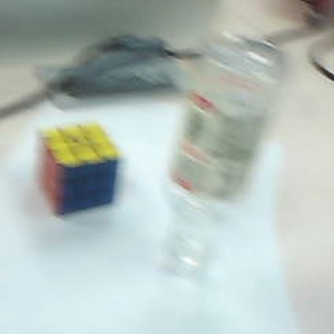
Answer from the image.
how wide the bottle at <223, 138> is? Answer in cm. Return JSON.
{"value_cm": 5.4}

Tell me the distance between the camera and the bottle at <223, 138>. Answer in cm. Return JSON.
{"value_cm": 42.1}

